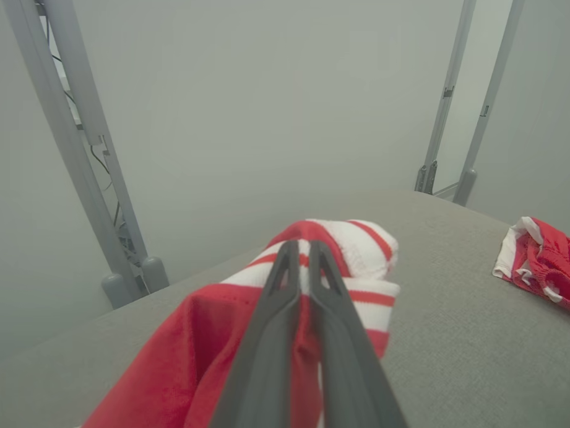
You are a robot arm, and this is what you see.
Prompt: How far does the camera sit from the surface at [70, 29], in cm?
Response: 44 cm from the camera.

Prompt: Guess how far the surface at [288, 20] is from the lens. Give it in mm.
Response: Roughly 604 mm from the viewpoint.

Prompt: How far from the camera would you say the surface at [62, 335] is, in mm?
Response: Looks like 353 mm.

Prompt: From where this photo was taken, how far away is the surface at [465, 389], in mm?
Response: It's 265 mm away.

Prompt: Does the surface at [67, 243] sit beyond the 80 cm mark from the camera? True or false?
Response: False.

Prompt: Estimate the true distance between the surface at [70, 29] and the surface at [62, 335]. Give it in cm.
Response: About 41 cm, straight-line.

